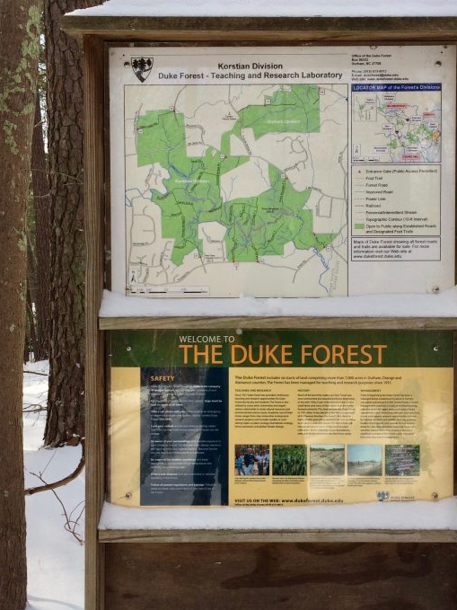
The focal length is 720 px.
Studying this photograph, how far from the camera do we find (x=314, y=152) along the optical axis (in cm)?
161

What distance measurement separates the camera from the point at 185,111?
5.31 feet

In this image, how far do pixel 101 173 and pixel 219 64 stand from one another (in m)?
0.36

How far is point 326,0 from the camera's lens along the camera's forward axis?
1.59 metres

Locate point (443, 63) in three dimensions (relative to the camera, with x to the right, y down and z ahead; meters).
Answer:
(0.48, -0.54, 1.59)

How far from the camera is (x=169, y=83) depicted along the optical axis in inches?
63.7

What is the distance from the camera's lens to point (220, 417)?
1588mm

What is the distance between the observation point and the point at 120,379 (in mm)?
1611

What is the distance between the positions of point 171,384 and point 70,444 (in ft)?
15.6

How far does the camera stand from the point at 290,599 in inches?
62.9

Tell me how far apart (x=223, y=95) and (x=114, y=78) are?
0.24 meters

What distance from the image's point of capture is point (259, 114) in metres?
1.61

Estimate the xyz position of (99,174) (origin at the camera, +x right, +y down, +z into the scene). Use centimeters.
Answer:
(-29, -29, 163)

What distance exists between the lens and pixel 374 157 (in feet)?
5.26

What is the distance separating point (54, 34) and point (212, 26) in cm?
469

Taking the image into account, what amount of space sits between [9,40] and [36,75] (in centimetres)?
18

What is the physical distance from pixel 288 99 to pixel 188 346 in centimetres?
59

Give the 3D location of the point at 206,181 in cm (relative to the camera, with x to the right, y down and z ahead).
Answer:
(-5, -28, 162)
